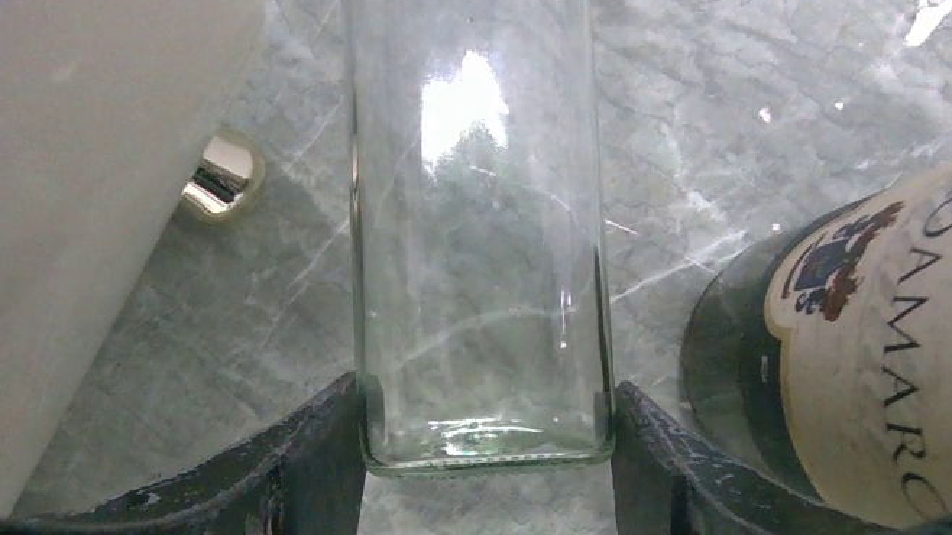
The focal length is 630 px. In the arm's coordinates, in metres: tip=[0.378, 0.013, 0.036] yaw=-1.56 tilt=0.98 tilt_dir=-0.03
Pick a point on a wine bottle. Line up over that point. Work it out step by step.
Wine bottle: at (910, 336)
Going straight down, the gripper lands at: (492, 391)
Error right in the picture ≈ 0.049 m
Error up in the picture ≈ 0.009 m
Picture right, in the arm's axes = (cos(yaw), sin(yaw)) = (cos(-1.56), sin(-1.56)) = (0.011, -1.000)
Picture up, in the arm's axes = (-sin(yaw), cos(yaw)) = (1.000, 0.011)
Move = error right * picture right + error up * picture up = 0.049 * (0.011, -1.000) + 0.009 * (1.000, 0.011) = (0.010, -0.049) m
Target = tip + move = (0.378, 0.013) + (0.010, -0.049) = (0.388, -0.036) m
Distance to move = sqrt(0.010^2 + (-0.049)^2) = 0.050 m
Lined up before the move (within 0.02 m)? 0.050 >= 0.02, so no
